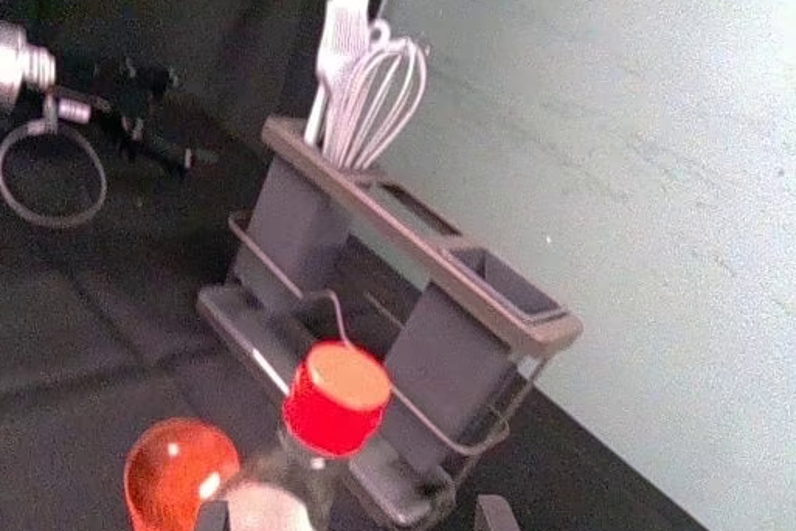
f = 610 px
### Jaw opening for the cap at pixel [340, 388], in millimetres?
30 millimetres

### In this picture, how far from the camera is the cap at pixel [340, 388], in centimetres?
18.7 centimetres

